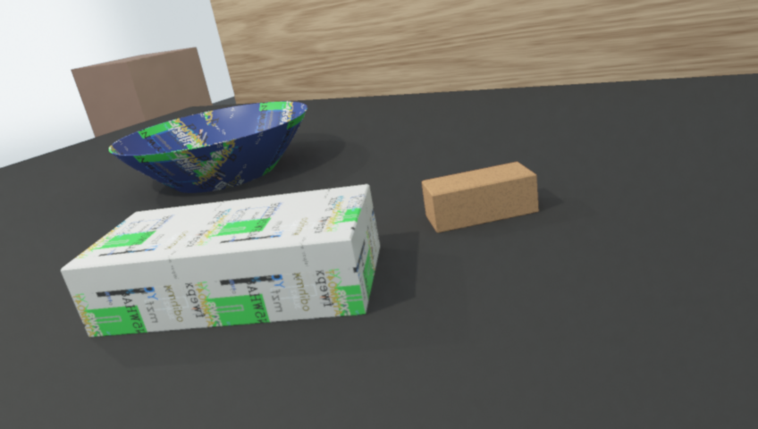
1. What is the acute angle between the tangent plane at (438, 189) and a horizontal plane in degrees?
1
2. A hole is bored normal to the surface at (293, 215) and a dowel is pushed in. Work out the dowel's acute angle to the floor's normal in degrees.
0
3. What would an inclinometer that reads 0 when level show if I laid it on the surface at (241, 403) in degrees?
0
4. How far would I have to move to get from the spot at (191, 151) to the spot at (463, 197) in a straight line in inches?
8.8
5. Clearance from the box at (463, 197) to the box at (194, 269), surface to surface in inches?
1.4
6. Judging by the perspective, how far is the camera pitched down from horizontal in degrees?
22
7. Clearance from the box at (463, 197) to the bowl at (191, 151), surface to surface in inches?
6.4
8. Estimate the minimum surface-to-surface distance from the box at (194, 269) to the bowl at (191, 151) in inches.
4.2
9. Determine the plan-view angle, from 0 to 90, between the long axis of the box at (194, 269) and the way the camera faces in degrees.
81
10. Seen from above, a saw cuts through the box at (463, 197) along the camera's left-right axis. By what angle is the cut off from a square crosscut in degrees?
85
